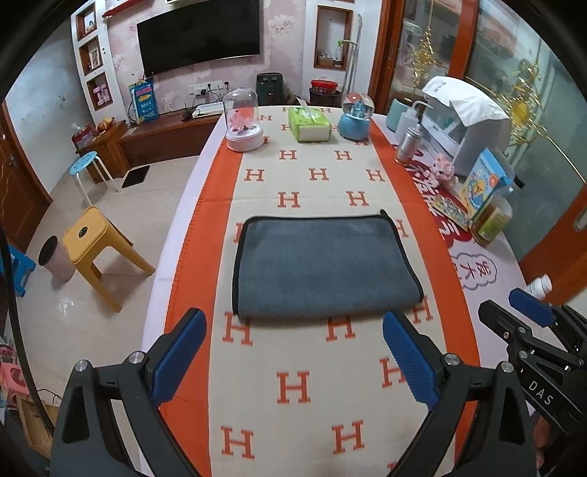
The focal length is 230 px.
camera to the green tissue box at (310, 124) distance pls 55.8 centimeters from the camera.
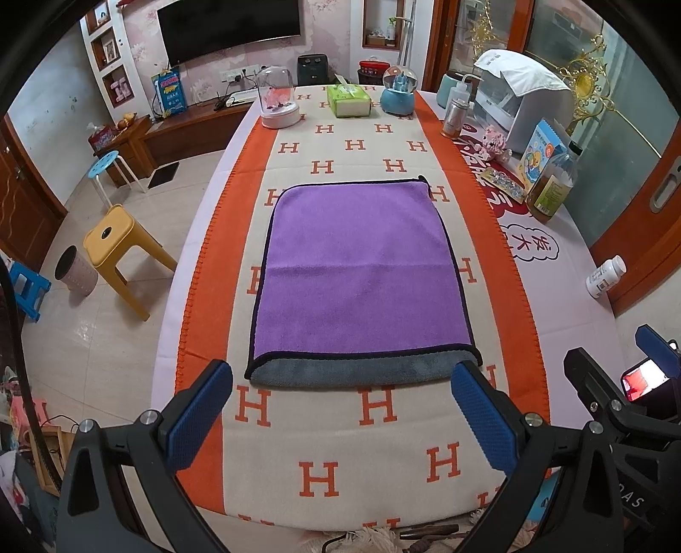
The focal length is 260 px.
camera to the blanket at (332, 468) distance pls 25.1 centimeters from the camera.
